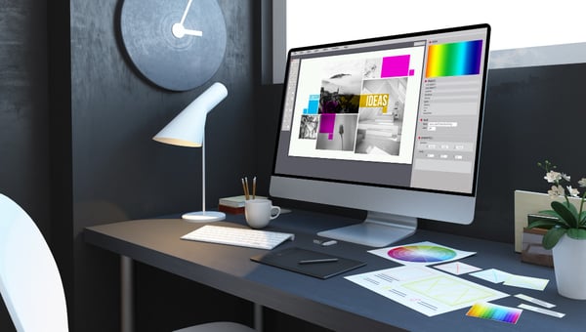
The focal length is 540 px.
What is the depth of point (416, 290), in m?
1.03
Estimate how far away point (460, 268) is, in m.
1.18
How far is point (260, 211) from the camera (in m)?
1.57
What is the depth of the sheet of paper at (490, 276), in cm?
113.4
